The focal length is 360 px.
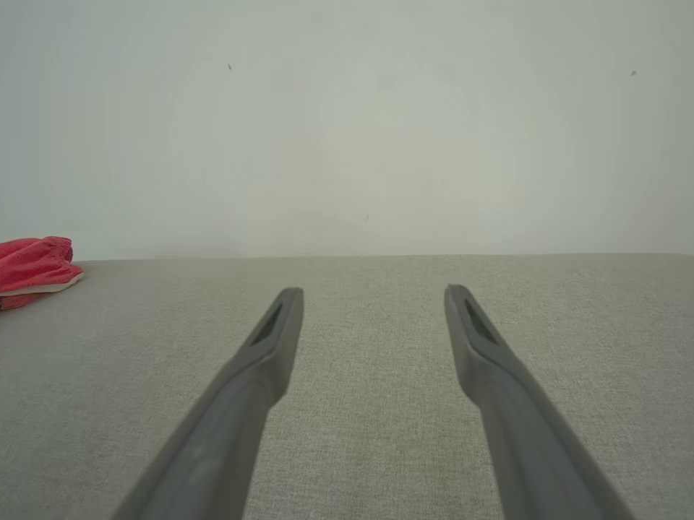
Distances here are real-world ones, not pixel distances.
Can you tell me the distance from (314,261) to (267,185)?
0.744 ft

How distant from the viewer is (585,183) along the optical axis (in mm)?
506

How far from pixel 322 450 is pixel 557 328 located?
0.216 meters

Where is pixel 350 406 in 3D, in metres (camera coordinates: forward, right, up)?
(0.240, 0.003, -0.102)

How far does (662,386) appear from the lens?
213mm

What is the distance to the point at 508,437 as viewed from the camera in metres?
0.063

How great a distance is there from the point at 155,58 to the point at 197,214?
0.249m

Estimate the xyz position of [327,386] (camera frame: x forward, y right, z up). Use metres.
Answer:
(0.260, -0.014, -0.094)

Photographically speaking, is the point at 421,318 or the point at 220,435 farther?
the point at 421,318

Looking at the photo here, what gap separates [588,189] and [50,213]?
1001 millimetres

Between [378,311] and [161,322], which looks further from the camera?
[161,322]

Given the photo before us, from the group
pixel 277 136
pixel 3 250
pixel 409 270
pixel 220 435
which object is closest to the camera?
pixel 220 435

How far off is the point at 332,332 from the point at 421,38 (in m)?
0.424

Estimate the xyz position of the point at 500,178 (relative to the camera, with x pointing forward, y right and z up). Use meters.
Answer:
(0.535, 0.240, 0.128)

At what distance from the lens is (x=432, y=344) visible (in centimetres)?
28.2

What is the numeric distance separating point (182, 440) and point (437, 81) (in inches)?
21.69

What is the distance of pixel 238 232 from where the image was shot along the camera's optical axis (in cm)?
68.6

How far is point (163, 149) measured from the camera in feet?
2.148

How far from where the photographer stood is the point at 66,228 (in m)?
0.780

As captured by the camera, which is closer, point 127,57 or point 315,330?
point 315,330

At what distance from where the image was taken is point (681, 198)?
1.566ft

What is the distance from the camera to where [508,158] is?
0.521 metres

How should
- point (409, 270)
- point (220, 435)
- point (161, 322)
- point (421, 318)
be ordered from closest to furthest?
point (220, 435) → point (421, 318) → point (161, 322) → point (409, 270)
